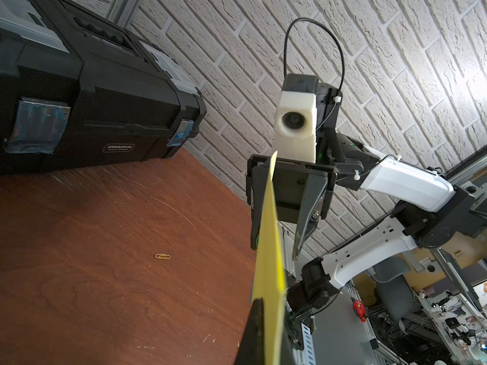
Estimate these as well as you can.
Question: How far away along the pointing direction is the black toolbox at (85, 98) from the gripper fingertips in m?
Answer: 0.215 m

Question: Is the gripper currently to the right of the black toolbox at (85, 98), so that it must move left?
Answer: yes

Question: tell me up or down in the wrist image to point at the black toolbox at (85, 98)
Answer: up

